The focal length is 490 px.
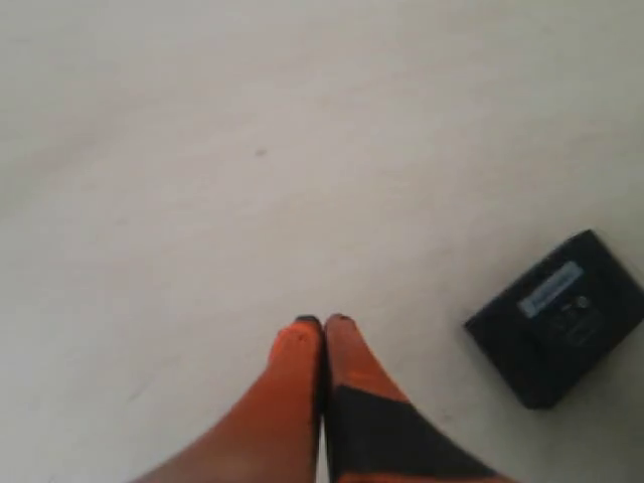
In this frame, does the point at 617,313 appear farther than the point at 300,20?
No

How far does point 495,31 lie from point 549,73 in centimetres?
4.9

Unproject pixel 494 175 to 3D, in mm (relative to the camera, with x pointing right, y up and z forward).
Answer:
(110, 28, 315)

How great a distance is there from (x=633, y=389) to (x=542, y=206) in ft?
0.370

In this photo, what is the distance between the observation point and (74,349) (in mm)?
251

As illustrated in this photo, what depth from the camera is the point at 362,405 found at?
0.260 feet

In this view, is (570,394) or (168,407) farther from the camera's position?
(570,394)

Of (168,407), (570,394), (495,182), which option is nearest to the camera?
(168,407)

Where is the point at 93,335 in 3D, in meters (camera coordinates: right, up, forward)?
(-0.116, -0.059, 0.255)

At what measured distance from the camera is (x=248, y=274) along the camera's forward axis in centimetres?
27.5

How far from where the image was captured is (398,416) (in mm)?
77

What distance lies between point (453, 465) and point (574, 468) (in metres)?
0.244

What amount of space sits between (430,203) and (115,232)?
0.184m

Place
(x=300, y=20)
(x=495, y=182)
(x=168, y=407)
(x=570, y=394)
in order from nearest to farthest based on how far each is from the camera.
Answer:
1. (x=168, y=407)
2. (x=570, y=394)
3. (x=495, y=182)
4. (x=300, y=20)

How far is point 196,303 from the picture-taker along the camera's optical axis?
0.266m

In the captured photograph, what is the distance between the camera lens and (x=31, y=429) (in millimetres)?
236

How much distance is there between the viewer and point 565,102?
0.341 meters

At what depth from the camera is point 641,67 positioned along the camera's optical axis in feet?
1.179

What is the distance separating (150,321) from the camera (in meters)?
0.260

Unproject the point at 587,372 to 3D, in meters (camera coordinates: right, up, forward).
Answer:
(0.133, -0.077, 0.249)

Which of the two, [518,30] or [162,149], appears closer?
[162,149]

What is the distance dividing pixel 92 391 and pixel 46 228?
0.092 m

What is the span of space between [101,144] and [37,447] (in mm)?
163
